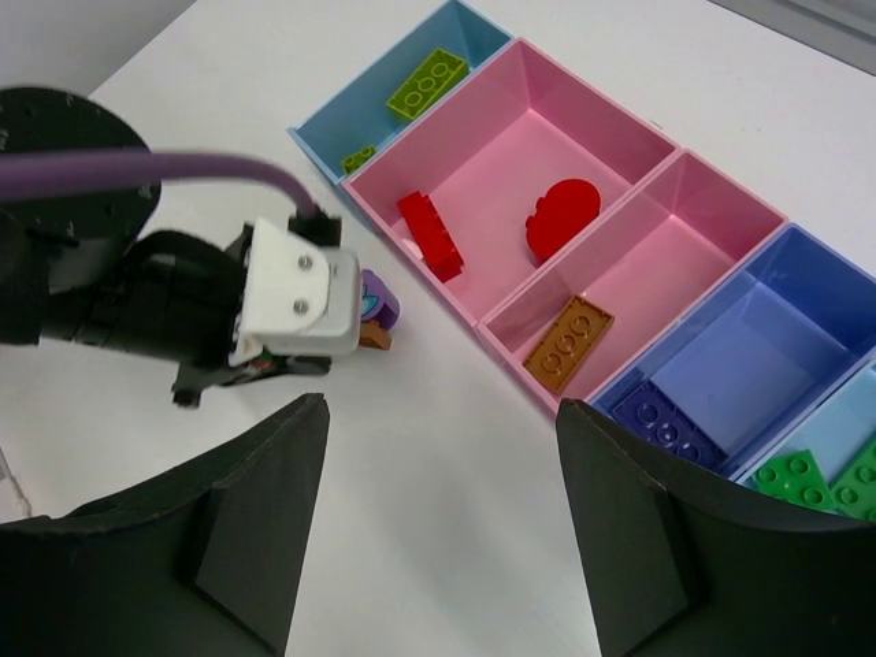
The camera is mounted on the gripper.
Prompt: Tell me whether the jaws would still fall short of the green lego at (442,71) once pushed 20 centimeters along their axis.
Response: Yes.

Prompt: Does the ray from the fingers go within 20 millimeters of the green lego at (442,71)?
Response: No.

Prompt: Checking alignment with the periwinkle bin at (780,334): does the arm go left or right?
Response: Right.

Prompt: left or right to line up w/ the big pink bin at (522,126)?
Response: Right.

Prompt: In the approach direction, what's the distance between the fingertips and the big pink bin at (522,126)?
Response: 33.3 centimeters.

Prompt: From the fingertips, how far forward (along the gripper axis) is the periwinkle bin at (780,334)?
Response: 13.6 centimeters.

